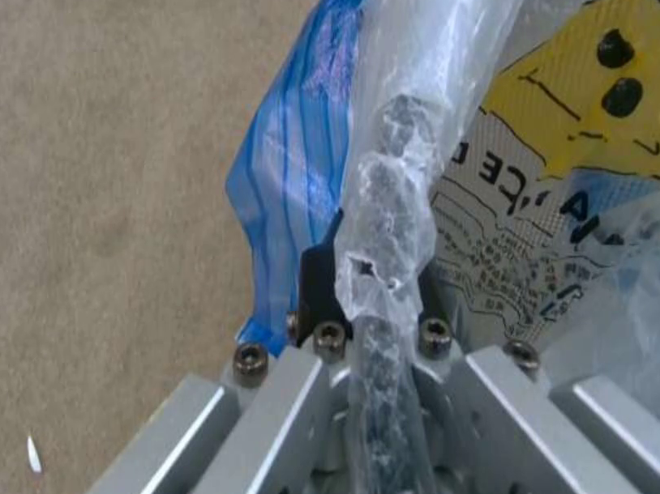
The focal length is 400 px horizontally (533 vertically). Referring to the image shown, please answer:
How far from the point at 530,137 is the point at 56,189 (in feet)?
1.583

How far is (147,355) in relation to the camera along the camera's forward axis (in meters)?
0.401

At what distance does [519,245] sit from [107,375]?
1.258ft

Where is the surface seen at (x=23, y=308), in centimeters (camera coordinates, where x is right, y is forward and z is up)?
(-32.1, 40.0, -4.8)

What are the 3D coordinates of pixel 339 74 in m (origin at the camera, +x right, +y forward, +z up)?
(0.004, 0.153, 0.051)

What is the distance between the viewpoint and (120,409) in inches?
15.07

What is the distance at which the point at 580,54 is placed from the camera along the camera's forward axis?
160 millimetres

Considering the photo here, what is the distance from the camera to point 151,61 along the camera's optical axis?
1.660ft

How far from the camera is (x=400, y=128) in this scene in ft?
0.360

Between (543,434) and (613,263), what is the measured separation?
6.76 inches

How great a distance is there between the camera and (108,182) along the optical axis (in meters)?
0.451

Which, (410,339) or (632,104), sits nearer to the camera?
(410,339)

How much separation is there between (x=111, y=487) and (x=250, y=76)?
0.495m

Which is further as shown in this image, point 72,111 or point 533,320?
point 72,111

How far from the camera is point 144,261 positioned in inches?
16.88

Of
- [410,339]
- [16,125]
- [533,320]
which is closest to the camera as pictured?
[410,339]

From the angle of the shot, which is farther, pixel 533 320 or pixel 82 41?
pixel 82 41

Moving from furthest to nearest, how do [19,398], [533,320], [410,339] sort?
1. [19,398]
2. [533,320]
3. [410,339]

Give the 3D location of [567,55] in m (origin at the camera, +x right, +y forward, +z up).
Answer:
(0.098, 0.163, 0.059)

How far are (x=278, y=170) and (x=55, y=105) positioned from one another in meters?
0.459

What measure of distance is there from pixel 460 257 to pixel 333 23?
0.161 meters

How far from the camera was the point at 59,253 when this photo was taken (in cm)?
42.1

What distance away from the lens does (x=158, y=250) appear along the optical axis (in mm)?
434
